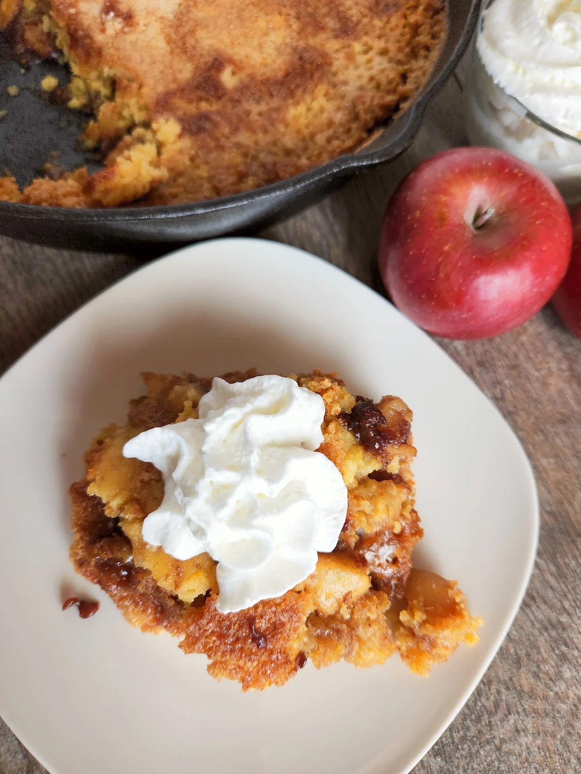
**Question:** Find the depth of the apple cobbler serving at pixel 266,528. [inches] Write numbers in words.
**Answer:** Ten inches

**Question:** How far into the scene is the spot at pixel 103,103, counting from the camera in inches? Write numbers in words.
**Answer:** Thirteen inches

**Question:** How far apart, point to point, are the red apple at pixel 473,244 and the spot at pixel 103,103 in inches? Write numbers in words.
**Answer:** Seven inches

